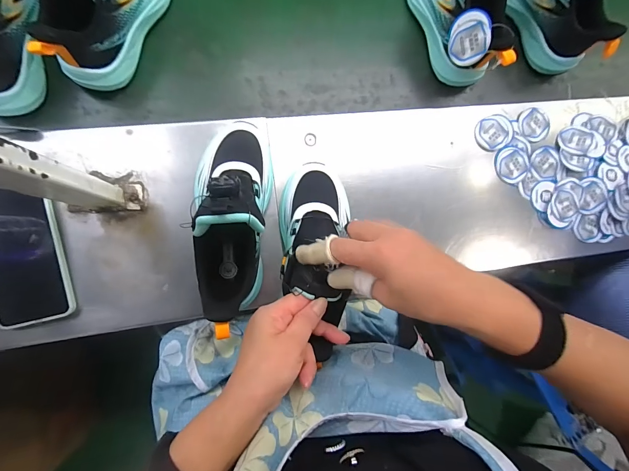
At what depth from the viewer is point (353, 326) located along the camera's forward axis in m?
0.420

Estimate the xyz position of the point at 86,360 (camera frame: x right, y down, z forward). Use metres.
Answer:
(-0.618, 0.339, 0.867)

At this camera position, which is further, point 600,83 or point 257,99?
point 600,83

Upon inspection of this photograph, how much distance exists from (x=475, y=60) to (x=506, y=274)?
30.64 inches

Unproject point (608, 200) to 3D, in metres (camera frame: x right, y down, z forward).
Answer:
(0.426, -0.051, 0.463)

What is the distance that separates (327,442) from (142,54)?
1.570 feet

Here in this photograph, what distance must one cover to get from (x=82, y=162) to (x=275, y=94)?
0.250 metres

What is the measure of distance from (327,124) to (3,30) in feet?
1.146

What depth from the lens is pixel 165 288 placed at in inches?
15.02

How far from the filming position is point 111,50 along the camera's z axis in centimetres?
35.5

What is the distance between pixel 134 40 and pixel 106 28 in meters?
0.042

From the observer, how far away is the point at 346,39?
0.455 m

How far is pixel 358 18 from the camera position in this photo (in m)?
0.456

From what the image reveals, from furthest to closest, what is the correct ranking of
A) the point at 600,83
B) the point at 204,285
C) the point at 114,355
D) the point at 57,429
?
the point at 114,355 > the point at 57,429 > the point at 600,83 > the point at 204,285

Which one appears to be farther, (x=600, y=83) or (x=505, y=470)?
(x=600, y=83)

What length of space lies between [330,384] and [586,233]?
0.439 meters

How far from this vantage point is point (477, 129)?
1.491 feet

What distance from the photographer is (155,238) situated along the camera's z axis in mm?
382

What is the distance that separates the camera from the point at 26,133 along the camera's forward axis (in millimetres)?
371

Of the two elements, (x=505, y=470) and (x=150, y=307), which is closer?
(x=505, y=470)

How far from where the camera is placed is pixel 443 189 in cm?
44.5

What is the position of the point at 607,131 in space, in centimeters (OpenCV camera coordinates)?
(43.2, -15.3, 47.1)

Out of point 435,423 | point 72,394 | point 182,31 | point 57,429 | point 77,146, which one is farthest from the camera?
point 72,394
